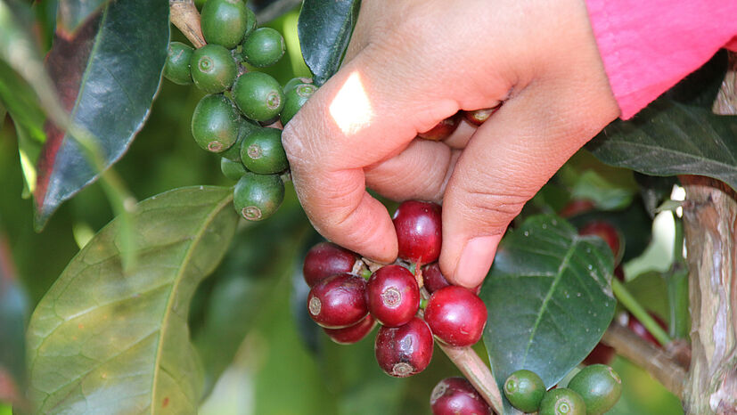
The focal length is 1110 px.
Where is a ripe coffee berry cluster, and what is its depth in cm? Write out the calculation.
Position in the image: (394, 295)
Edge pixels: (303, 272), (485, 320)
Size in the image = sqrt((485 - 303)^2 + (320 - 272)^2) = 188 px
Real size ≈ 4.5 cm
Distance from the camera = focal length * real size / size in the image = 1110 * 4.5 / 188 = 26.6 cm
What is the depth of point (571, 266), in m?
0.299
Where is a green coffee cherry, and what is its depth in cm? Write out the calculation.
Position in the image: (215, 123)
Edge pixels: (214, 151), (216, 94)
Size in the image = sqrt((216 - 214)^2 + (151 - 94)^2) = 57 px
Real size ≈ 1.4 cm
Distance from the camera = focal length * real size / size in the image = 1110 * 1.4 / 57 = 27.3 cm
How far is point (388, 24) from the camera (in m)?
0.244
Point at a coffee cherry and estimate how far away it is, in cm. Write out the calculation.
Position in the image: (456, 316)
Edge pixels: (431, 296), (480, 337)
Size in the image = sqrt((480 - 431)^2 + (337 - 296)^2) = 64 px
Real size ≈ 1.5 cm
Distance from the camera = focal length * real size / size in the image = 1110 * 1.5 / 64 = 26.0 cm
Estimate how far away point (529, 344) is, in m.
0.276
